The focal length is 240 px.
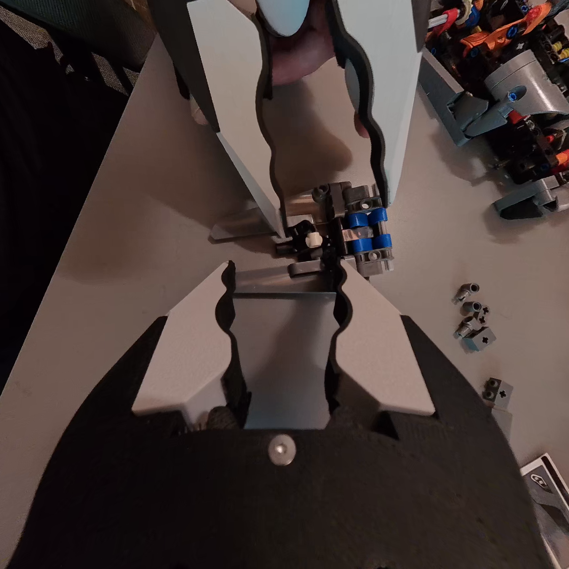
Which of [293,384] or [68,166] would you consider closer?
[293,384]

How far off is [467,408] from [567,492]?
0.667 feet

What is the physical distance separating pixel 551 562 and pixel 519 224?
0.728ft

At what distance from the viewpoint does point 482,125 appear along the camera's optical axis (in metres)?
0.167

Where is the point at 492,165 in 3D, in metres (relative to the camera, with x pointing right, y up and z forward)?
(0.166, 0.094, 0.190)

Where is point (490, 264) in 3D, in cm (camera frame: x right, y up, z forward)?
(15.4, 1.5, 17.9)

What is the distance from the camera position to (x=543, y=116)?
0.172 m

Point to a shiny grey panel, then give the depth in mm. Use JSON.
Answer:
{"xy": [283, 338], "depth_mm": 156}

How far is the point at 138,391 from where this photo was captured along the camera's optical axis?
6.4 centimetres

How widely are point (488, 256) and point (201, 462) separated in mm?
222

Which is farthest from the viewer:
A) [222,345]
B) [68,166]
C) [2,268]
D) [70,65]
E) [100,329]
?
[70,65]

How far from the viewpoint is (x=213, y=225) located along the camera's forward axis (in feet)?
0.525

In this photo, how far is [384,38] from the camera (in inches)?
3.69

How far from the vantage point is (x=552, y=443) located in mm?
166

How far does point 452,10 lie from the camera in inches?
6.64

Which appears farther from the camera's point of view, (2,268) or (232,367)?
(2,268)

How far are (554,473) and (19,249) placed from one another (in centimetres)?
43.9

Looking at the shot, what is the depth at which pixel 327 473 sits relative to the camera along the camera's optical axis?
46 millimetres
